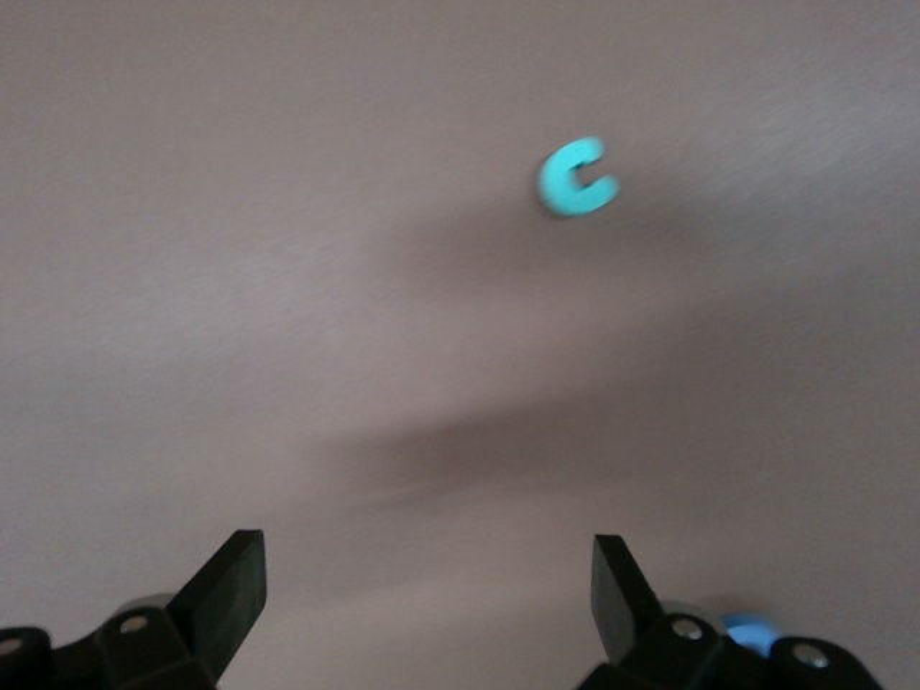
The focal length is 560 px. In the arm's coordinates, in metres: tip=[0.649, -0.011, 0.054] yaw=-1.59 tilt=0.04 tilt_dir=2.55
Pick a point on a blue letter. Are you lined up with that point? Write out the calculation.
Blue letter: pixel (569, 197)
Going straight down, the gripper lands at: (441, 489)
Error right in the picture: about 0.049 m
Error up in the picture: about 0.112 m
Picture right, in the arm's axes = (cos(yaw), sin(yaw)) = (cos(-1.59), sin(-1.59)) = (-0.019, -1.000)
Picture up, in the arm's axes = (-sin(yaw), cos(yaw)) = (1.000, -0.019)
Move = error right * picture right + error up * picture up = 0.049 * (-0.019, -1.000) + 0.112 * (1.000, -0.019) = (0.111, -0.051) m
Target = tip + move = (0.649, -0.011) + (0.111, -0.051) = (0.760, -0.062) m
Length of the move = sqrt(0.111^2 + (-0.051)^2) = 0.122 m
Lined up (within 0.02 m)? 0.122 >= 0.02, so no
